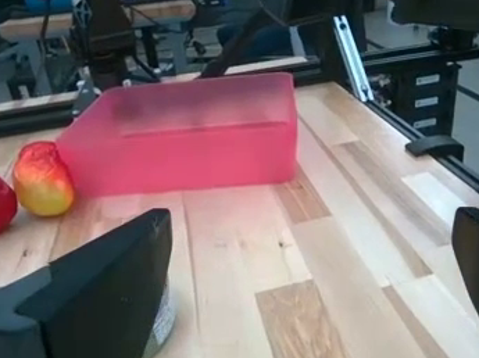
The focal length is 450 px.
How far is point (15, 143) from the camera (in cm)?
64.1
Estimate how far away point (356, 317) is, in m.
0.307
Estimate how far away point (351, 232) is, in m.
0.391
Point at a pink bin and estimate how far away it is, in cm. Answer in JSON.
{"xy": [200, 133], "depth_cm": 44.3}
